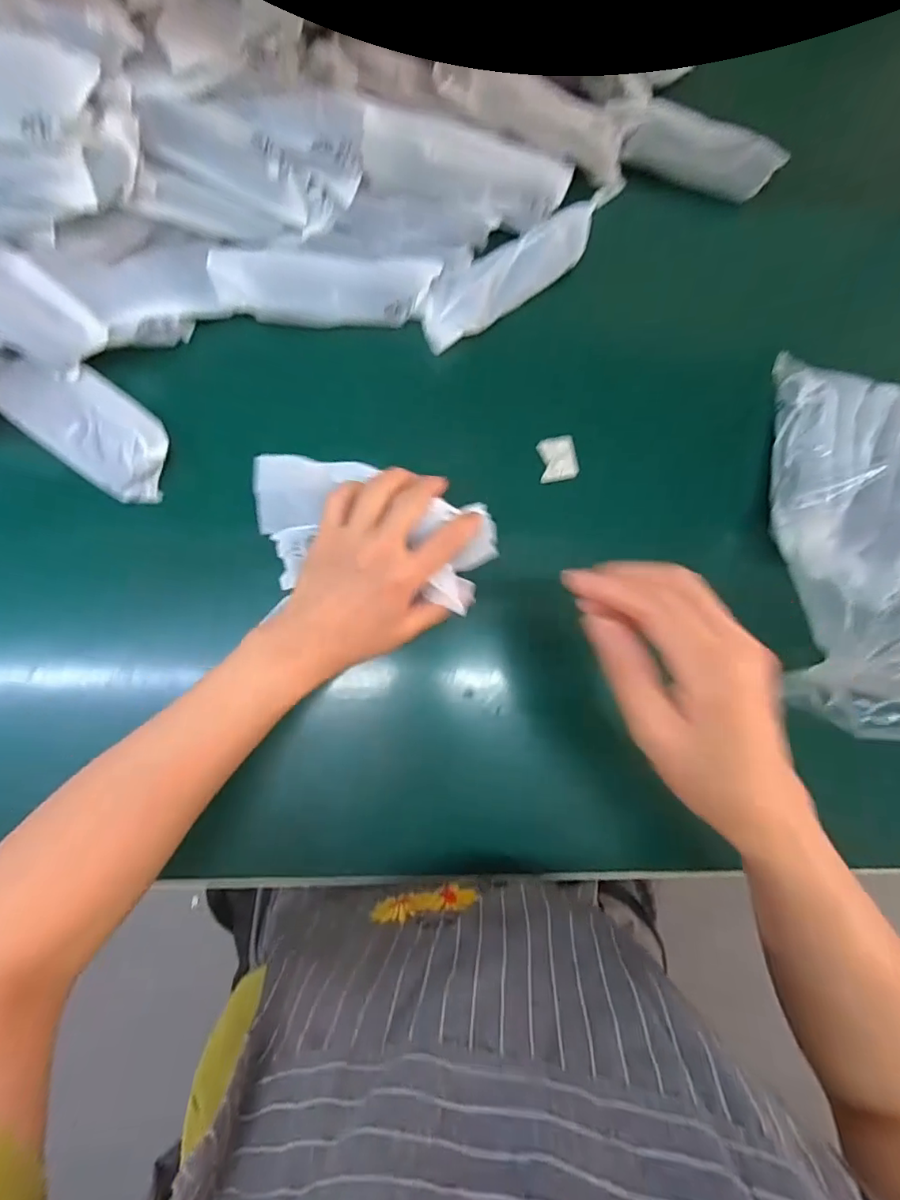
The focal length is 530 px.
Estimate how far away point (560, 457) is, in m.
0.401
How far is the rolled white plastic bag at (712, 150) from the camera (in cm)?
40.1
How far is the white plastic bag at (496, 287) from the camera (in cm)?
38.7
